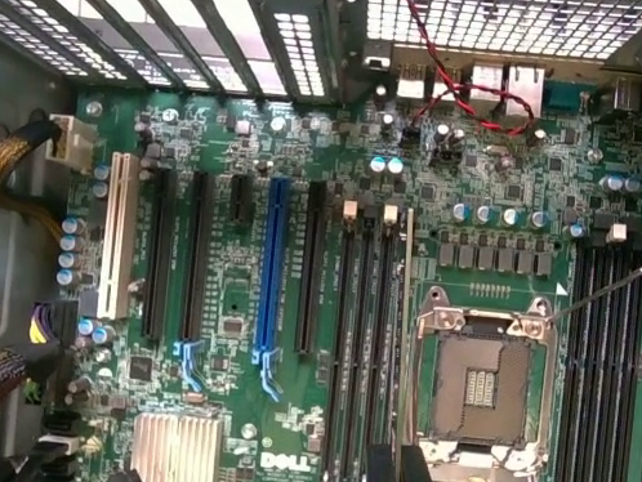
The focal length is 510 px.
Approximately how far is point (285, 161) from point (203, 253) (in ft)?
0.217

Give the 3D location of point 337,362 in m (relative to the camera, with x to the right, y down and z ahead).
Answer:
(0.009, 0.065, 0.266)

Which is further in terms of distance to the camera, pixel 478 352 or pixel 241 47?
pixel 478 352

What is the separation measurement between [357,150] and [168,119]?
4.08 inches

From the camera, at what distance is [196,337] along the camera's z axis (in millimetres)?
271

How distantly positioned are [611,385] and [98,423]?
0.276 meters

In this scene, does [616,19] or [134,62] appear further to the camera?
[134,62]

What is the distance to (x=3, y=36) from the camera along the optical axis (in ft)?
0.768

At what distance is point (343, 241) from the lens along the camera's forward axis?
269mm

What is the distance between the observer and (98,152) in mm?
286

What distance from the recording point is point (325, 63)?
226mm

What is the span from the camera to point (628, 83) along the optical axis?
24.1 cm

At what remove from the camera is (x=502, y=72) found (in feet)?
0.805

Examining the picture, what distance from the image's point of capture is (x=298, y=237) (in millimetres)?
275

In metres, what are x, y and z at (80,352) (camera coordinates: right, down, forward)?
(-0.130, 0.061, 0.280)

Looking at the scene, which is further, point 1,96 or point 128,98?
point 128,98

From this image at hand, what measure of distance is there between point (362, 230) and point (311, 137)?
58mm
